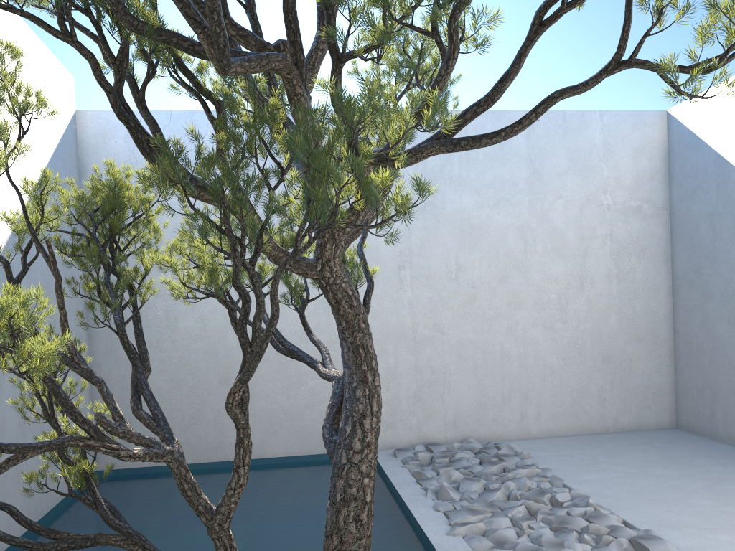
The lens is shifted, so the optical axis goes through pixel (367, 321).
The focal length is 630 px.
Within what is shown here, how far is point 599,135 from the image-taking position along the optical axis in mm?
5398

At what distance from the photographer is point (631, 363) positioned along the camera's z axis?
5.48 m

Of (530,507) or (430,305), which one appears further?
(430,305)

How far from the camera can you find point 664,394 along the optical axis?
5.53m

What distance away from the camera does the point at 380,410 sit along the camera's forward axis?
221 cm

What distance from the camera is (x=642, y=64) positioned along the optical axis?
136 cm

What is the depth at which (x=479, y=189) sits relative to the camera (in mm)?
5261

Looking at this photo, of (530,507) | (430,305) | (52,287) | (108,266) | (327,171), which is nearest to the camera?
(327,171)

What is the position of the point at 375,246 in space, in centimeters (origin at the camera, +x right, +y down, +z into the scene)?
(7, -61, 515)

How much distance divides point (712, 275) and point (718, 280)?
0.08m

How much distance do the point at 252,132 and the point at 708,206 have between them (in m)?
4.54

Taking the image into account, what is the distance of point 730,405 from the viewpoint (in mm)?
4869

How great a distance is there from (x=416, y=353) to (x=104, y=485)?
2570 millimetres

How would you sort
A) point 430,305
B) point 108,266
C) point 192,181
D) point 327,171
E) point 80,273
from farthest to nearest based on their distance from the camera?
point 430,305
point 80,273
point 108,266
point 192,181
point 327,171

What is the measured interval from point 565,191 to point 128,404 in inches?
156

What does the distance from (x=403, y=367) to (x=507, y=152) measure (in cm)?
199

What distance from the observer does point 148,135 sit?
173cm

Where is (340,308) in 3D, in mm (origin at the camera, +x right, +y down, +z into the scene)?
(-95, -45, 2234)

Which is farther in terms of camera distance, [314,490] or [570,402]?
[570,402]

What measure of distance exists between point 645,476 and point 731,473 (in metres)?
0.55

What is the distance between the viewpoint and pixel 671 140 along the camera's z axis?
543 centimetres

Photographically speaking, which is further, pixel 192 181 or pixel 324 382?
pixel 324 382

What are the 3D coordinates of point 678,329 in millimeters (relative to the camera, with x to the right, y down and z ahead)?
(2673, 70, 5454)
